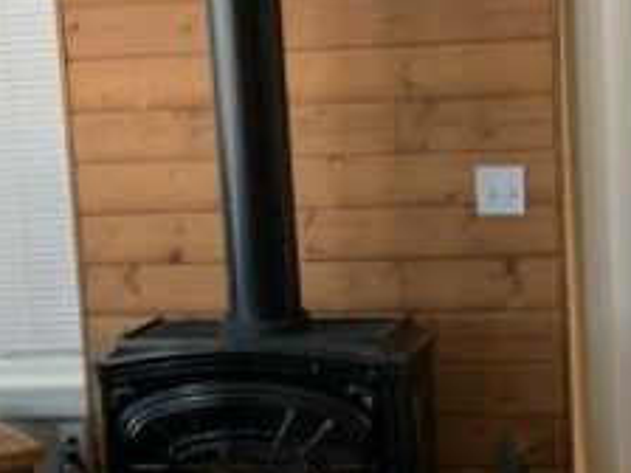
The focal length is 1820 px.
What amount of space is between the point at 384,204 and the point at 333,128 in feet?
0.70

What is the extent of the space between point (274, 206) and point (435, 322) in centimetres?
55

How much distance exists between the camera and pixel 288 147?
4.01m

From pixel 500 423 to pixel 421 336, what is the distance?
0.36 meters

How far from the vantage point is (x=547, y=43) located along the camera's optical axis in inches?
161

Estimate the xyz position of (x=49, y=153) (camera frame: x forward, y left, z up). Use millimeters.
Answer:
(4651, 665, 208)

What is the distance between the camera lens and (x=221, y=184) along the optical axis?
4.01m

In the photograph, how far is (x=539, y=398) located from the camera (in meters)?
4.22

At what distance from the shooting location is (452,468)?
4333 mm

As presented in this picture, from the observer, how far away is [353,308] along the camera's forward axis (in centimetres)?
435

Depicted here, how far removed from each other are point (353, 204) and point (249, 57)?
538 millimetres

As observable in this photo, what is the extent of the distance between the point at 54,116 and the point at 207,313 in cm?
65

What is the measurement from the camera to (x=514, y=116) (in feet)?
13.5

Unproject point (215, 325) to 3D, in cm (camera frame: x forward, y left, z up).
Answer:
(412, 22, -20)

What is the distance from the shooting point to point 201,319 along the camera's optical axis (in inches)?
168

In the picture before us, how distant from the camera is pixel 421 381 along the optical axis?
13.1 ft

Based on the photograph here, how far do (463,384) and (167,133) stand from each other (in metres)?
0.92

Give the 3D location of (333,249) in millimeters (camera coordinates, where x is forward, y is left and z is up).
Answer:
(4333, -46, -31)
